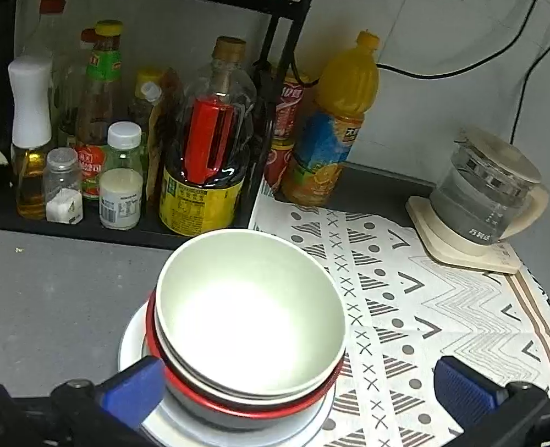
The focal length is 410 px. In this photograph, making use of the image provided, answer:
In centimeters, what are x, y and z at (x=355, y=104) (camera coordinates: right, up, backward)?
(10.9, 16.7, -54.4)

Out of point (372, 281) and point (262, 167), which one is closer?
point (262, 167)

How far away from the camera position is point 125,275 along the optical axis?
0.456 metres

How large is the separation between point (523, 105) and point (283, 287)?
61.5cm

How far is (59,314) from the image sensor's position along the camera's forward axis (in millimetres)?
386

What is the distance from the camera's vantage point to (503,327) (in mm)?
543

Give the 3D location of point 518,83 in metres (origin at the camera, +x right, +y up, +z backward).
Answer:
(0.435, 0.265, -0.615)

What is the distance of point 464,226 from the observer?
602 mm

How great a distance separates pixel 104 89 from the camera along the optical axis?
439 millimetres

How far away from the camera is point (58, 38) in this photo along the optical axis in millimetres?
465

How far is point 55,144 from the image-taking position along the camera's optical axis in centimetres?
48.7

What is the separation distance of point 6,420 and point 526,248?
3.526ft

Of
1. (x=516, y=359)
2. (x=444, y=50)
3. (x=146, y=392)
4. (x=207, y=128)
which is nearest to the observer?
(x=146, y=392)

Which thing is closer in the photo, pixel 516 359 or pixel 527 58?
pixel 516 359

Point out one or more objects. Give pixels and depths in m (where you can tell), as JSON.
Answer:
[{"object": "red-rimmed bowl", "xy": [248, 412], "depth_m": 0.238}, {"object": "glass kettle", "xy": [482, 198]}, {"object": "white plate", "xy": [219, 439], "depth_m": 0.283}, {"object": "pale green bowl", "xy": [245, 313]}, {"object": "orange juice bottle", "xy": [334, 126], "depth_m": 0.562}, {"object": "patterned cloth", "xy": [421, 302], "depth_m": 0.538}]

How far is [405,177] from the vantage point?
28.87 inches

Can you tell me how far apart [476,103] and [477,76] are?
0.174 ft

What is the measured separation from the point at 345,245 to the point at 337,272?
0.221ft
